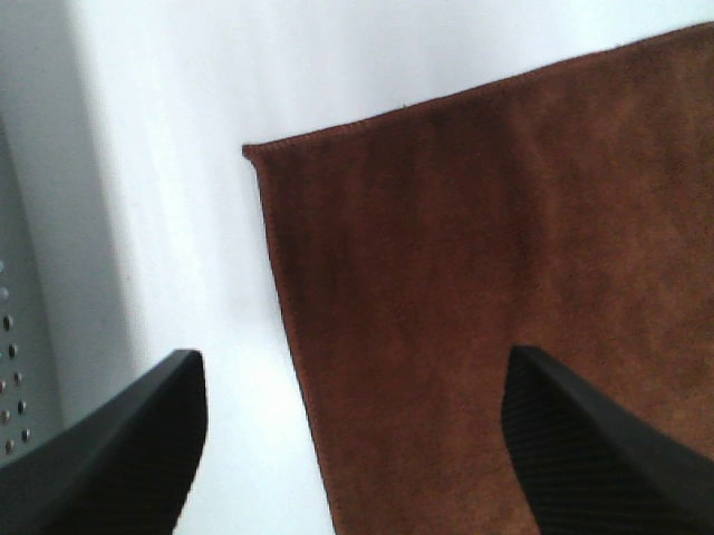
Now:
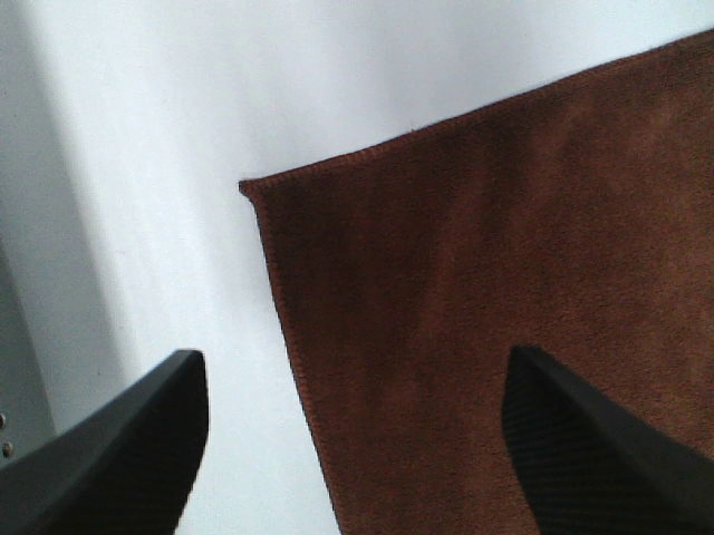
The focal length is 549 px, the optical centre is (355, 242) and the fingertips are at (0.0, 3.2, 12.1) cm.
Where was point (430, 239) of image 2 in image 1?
[418, 209]
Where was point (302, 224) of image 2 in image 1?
[300, 188]
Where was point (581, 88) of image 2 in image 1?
[555, 77]
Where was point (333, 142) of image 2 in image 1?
[331, 113]
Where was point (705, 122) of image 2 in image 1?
[665, 112]
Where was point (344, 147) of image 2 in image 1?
[340, 119]
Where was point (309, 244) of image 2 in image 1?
[306, 208]
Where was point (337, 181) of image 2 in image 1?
[333, 149]
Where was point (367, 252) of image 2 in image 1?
[359, 220]
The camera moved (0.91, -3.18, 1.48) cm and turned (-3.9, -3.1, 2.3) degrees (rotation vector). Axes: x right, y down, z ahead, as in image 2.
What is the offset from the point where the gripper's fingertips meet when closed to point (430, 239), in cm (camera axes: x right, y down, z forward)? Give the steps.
Match in image 1: (418, 209)
Lens distortion: small
Without the rotation = (418, 209) rotated by (3.9, 3.1, -2.3) degrees = (447, 168)
Shift in y = 168 - 239 = -71 px
Pixels from centre = 168 - 242 = -74 px
Depth = (focal length × move down - pixels from centre × move ahead) / shift = (549 × (-3.18) - (-74) × 1.48) / (-71) = (-1745.82 - (-109.52)) / (-71) = -1636.3 / (-71) = 23.0 cm
Right of the camera = (x - centre x) × depth / focal length = (430 - 355) × 23.0 / 549 = 3.1 cm
Down from the camera = (y - centre y) × depth / focal length = (239 - 242) × 23.0 / 549 = -0.1 cm
From the fingertips = (right, down, depth) - fingertips = (3.1, -0.1, 23.0) - (0.0, 3.2, 12.1) = (3.1, -3.3, 10.9) cm
If I closed now, would that point be between the fingertips? no
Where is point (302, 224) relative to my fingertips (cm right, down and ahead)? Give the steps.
Match in image 1: (300, 188)
Lens distortion: small
Without the rotation = (300, 188) rotated by (3.9, 3.1, -2.3) degrees = (327, 152)
Shift in y = 152 - 224 = -72 px
Pixels from centre = 152 - 242 = -90 px
Depth = (focal length × move down - pixels from centre × move ahead) / shift = (549 × (-3.18) - (-90) × 1.48) / (-72) = (-1745.82 - (-133.2)) / (-72) = -1612.62 / (-72) = 22.4 cm
Right of the camera = (x - centre x) × depth / focal length = (302 - 355) × 22.4 / 549 = -2.2 cm
Down from the camera = (y - centre y) × depth / focal length = (224 - 242) × 22.4 / 549 = -0.7 cm
From the fingertips = (right, down, depth) - fingertips = (-2.2, -0.7, 22.4) - (0.0, 3.2, 12.1) = (-2.2, -3.9, 10.3) cm
If I closed now, would that point be between the fingertips? no
